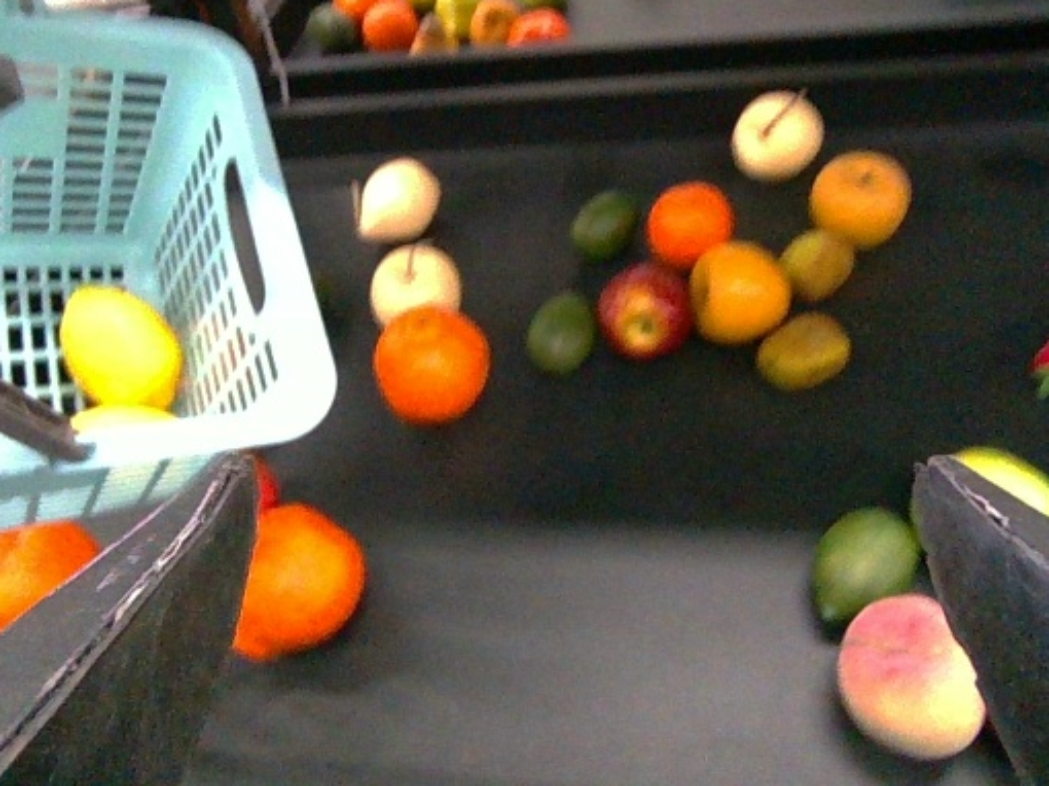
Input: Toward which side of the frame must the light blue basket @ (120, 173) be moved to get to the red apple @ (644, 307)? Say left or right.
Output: right
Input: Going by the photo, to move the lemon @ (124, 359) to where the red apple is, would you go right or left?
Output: right
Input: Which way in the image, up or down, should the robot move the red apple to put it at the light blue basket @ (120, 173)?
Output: up
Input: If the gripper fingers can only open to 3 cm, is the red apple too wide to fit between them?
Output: yes
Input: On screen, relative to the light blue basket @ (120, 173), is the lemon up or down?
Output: down
